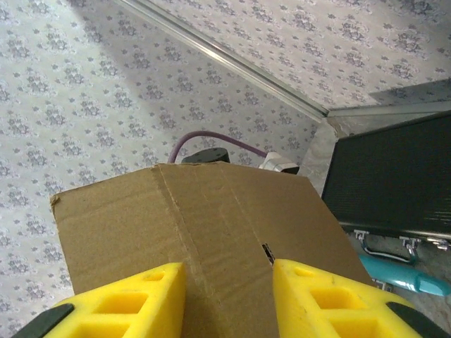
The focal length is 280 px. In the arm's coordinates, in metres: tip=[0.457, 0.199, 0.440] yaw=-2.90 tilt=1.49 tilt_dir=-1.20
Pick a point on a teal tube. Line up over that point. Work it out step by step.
Teal tube: at (406, 277)
Going straight down, the gripper lands: right of the picture
Offset right in the picture ~ -0.098 m
Offset up in the picture ~ 0.194 m
Picture right, in the arm's axes = (cos(yaw), sin(yaw)) = (cos(-2.90), sin(-2.90)) = (-0.971, -0.239)
Picture up, in the arm's axes = (-sin(yaw), cos(yaw)) = (0.239, -0.971)
Move = offset right * picture right + offset up * picture up = -0.098 * (-0.971, -0.239) + 0.194 * (0.239, -0.971) = (0.142, -0.165) m
Goal = tip + move = (0.457, 0.199) + (0.142, -0.165) = (0.599, 0.034) m
Distance to move = sqrt(0.142**2 + (-0.165)**2) = 0.218 m
Lined up before moving (within 0.02 m)? 0.218 >= 0.02, so no
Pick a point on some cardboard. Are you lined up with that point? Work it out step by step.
Cardboard: at (102, 236)
Going straight down, the gripper lands: right of the picture
Offset right in the picture ~ -0.033 m
Offset up in the picture ~ 0.021 m
Picture right, in the arm's axes = (cos(yaw), sin(yaw)) = (cos(-2.90), sin(-2.90)) = (-0.971, -0.239)
Picture up, in the arm's axes = (-sin(yaw), cos(yaw)) = (0.239, -0.971)
Move = offset right * picture right + offset up * picture up = -0.033 * (-0.971, -0.239) + 0.021 * (0.239, -0.971) = (0.037, -0.013) m
Goal = tip + move = (0.457, 0.199) + (0.037, -0.013) = (0.494, 0.186) m
Distance to move = sqrt(0.037**2 + (-0.013)**2) = 0.039 m
Lined up (within 0.02 m)? 0.039 >= 0.02, so no
